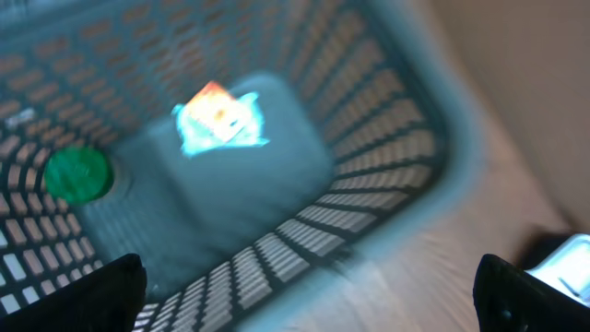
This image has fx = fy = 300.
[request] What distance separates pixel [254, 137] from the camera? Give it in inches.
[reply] Roughly 18.4 in.
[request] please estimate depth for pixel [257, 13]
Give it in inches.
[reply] Somewhere near 13.6 in.
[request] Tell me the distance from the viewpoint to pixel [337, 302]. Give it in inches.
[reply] The depth is 19.1 in.
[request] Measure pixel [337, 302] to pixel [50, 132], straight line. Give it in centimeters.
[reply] Looks like 45.6 cm.
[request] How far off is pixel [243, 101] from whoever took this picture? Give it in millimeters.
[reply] About 472 mm.
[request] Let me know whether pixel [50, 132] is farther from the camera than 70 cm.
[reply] No
